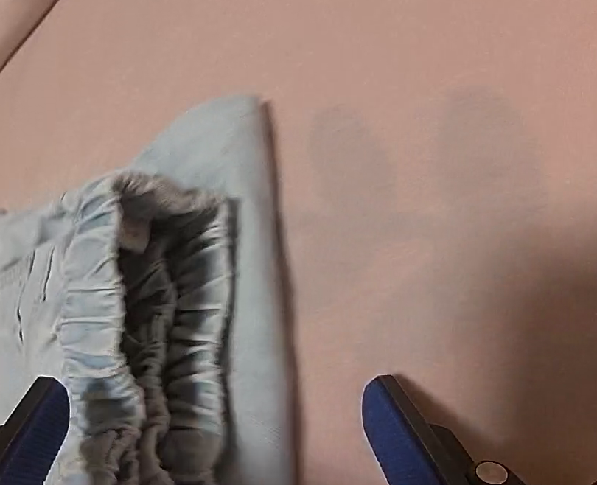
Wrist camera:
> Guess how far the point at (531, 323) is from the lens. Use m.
~0.102 meters
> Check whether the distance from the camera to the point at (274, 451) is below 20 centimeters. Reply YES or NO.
YES
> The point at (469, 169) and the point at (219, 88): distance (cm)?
~12.1 centimeters
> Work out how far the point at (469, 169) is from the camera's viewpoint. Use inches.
~4.9 inches
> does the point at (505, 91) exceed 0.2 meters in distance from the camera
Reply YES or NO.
NO
